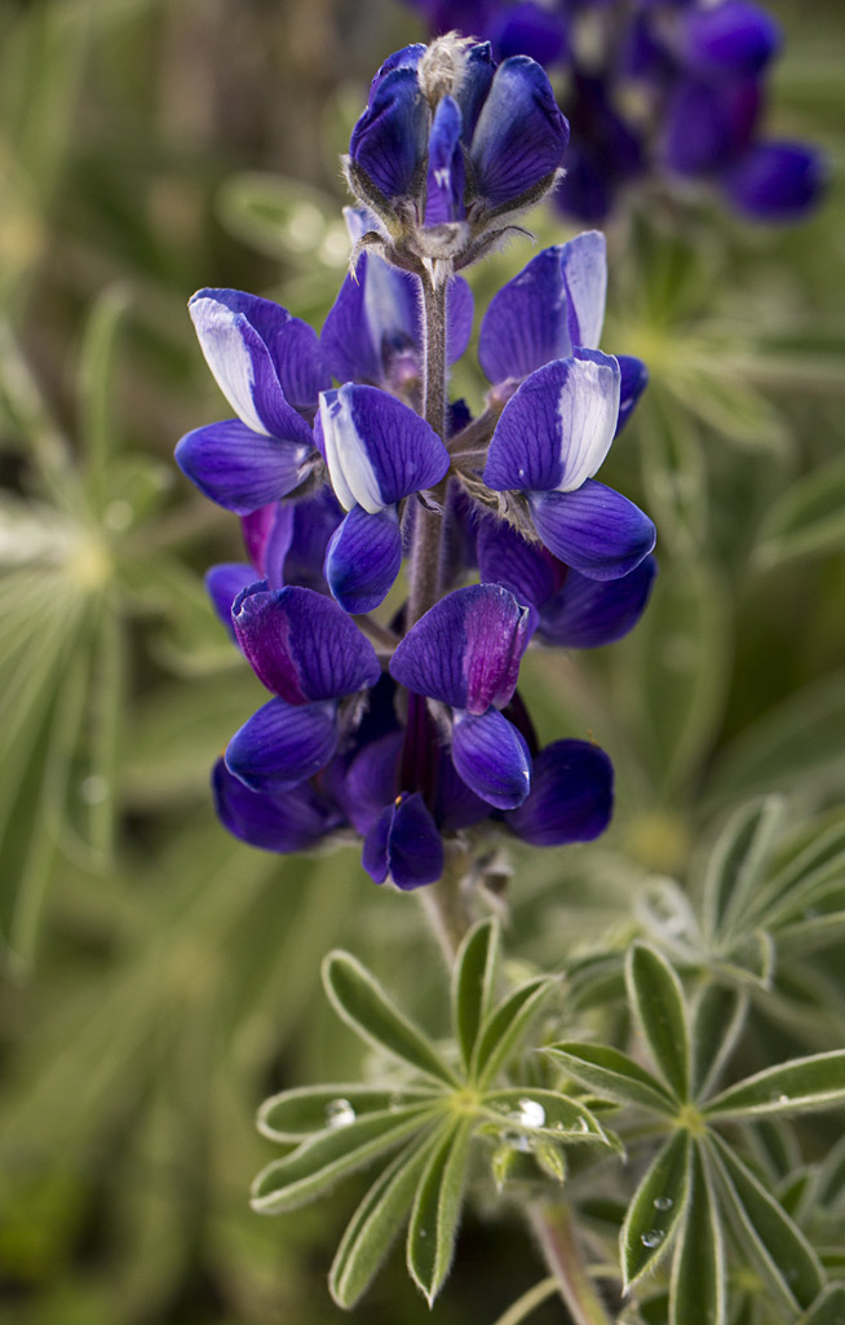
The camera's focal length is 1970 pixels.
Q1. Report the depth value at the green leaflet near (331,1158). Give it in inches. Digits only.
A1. 7.6

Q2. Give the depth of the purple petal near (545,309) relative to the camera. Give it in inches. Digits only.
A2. 7.3

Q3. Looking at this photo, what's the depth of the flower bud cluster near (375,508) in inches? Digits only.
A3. 6.7

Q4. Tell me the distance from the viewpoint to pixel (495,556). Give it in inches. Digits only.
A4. 7.2

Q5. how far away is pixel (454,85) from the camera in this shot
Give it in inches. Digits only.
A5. 6.6

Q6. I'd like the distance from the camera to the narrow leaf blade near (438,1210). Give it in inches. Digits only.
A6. 7.2

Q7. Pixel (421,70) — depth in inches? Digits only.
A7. 6.6

